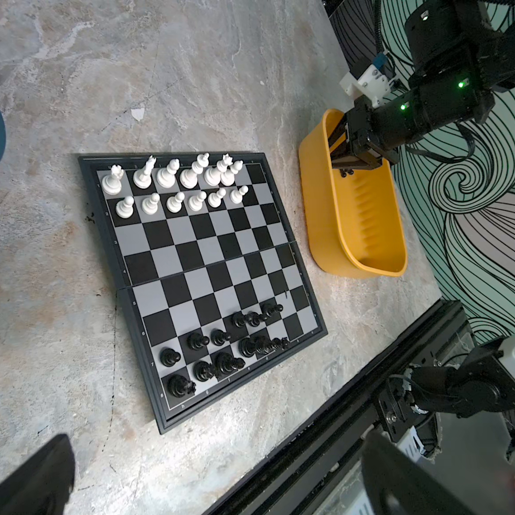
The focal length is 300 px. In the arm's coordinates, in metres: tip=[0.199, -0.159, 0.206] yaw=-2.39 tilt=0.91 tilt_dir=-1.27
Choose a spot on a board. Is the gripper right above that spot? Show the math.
Board: at (210, 263)
Going straight down, the gripper lands at: (99, 406)
Error right in the picture: about 0.097 m
Error up in the picture: about 0.133 m
Picture right, in the arm's axes = (cos(yaw), sin(yaw)) = (cos(-2.39), sin(-2.39)) = (-0.731, -0.683)
Picture up, in the arm's axes = (-sin(yaw), cos(yaw)) = (0.683, -0.731)
Move = error right * picture right + error up * picture up = 0.097 * (-0.731, -0.683) + 0.133 * (0.683, -0.731) = (0.020, -0.163) m
New position = tip + move = (0.199, -0.159) + (0.020, -0.163) = (0.219, -0.322) m
Distance to move = sqrt(0.020^2 + (-0.163)^2) = 0.164 m
Lined up (within 0.02 m)? 0.164 >= 0.02, so no
